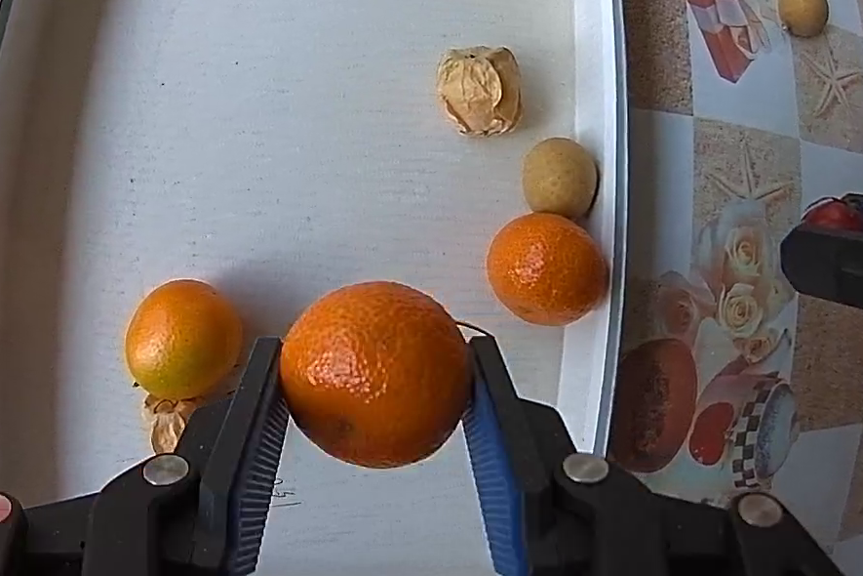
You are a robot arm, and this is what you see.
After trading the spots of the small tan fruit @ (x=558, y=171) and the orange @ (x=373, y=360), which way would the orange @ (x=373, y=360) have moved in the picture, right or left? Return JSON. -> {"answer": "right"}
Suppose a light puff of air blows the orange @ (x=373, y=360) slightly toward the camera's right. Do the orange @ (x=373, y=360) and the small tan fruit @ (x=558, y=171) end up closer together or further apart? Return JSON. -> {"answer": "closer together"}
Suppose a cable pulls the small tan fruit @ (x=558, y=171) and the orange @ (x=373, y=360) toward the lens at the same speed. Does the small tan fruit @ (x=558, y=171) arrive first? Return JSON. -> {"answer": "no"}
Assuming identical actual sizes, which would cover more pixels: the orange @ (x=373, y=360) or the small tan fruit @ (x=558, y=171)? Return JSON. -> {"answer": "the orange"}
